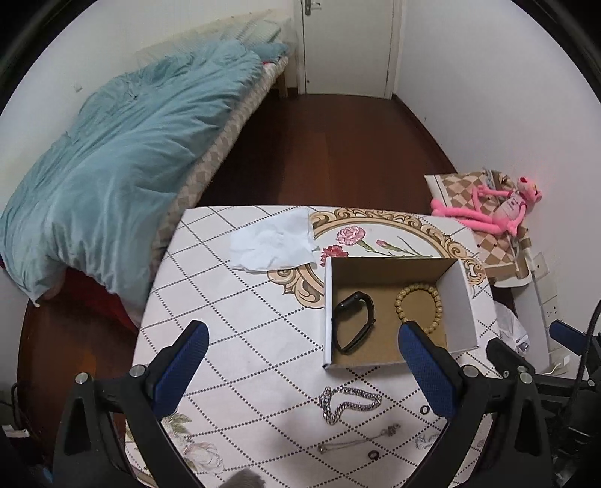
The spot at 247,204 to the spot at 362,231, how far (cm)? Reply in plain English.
The real-world distance between the spot at 247,204 and the spot at 362,231 is approximately 78.1 cm.
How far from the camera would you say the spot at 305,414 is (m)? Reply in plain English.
The spot at 305,414 has a depth from the camera of 0.228 m.
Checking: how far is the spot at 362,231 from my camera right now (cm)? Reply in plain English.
From the lens, the spot at 362,231 is about 36.9 cm away.
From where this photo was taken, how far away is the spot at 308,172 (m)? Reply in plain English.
Seen from the camera, the spot at 308,172 lies at a depth of 1.156 m.
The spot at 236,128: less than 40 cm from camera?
no
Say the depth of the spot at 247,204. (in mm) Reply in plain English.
From the lens, the spot at 247,204 is about 1037 mm away.
